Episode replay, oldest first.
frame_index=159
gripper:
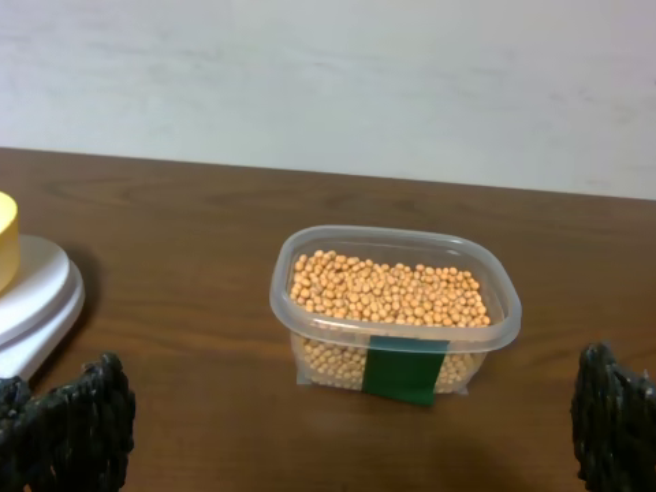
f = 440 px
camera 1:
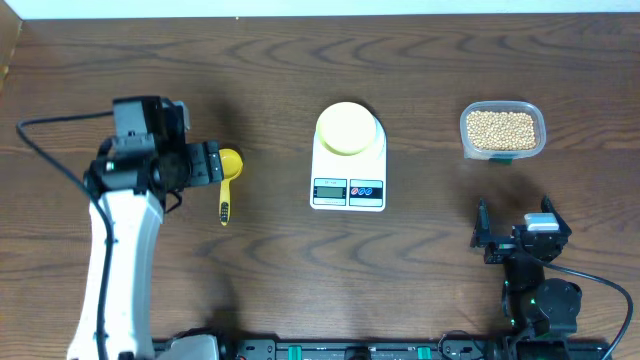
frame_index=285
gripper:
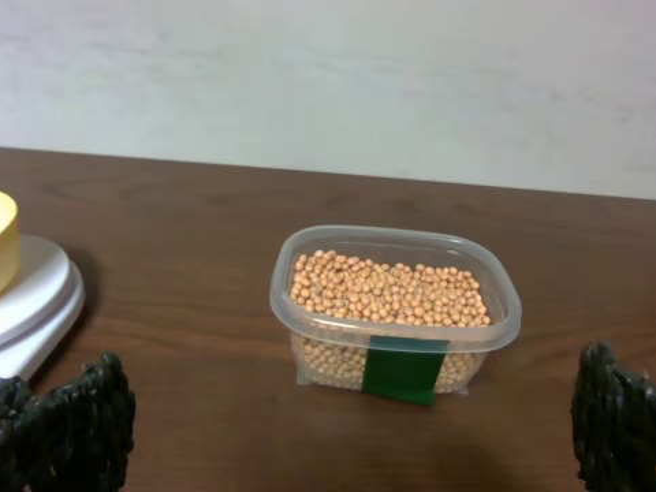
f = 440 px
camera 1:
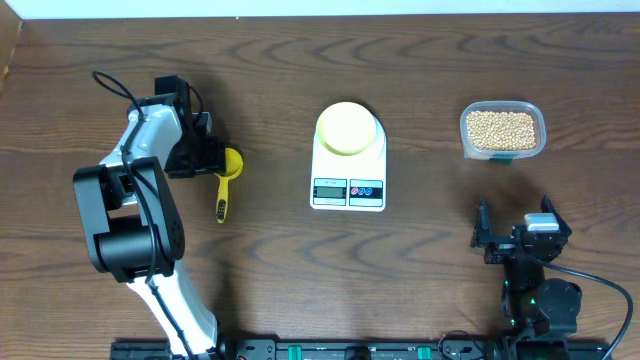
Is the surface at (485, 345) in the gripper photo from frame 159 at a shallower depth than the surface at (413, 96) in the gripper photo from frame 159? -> Yes
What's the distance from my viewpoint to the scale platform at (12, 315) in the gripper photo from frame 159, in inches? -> It's 11.2 inches away.
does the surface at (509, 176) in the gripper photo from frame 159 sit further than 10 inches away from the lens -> Yes
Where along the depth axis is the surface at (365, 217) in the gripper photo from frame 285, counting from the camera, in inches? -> I'd estimate 20.3 inches.
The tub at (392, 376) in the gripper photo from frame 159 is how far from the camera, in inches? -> The tub at (392, 376) in the gripper photo from frame 159 sits about 10.9 inches away.
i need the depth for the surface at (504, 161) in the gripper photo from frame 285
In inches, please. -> About 23.7 inches.
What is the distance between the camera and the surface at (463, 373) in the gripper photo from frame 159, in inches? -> It's about 11.0 inches away.
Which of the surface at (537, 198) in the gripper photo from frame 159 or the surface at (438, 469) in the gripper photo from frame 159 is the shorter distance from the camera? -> The surface at (438, 469) in the gripper photo from frame 159, by the look of it.
